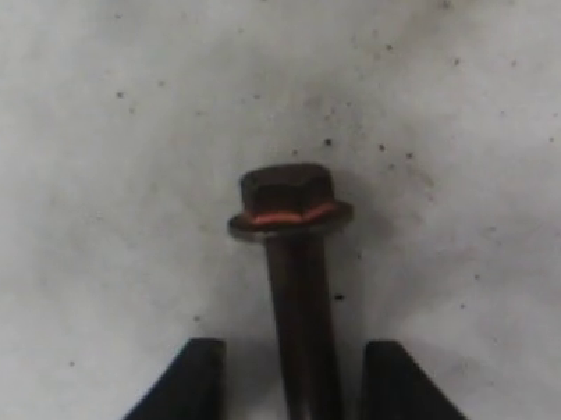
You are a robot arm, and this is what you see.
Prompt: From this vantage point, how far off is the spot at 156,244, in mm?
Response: 124 millimetres

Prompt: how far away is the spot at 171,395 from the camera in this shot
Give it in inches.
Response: 3.7 inches

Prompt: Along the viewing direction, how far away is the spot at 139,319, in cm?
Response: 12.7 centimetres

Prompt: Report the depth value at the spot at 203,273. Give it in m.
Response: 0.125 metres

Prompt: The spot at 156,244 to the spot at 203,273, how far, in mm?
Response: 10 millimetres

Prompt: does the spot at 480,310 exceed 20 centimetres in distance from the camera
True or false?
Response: false

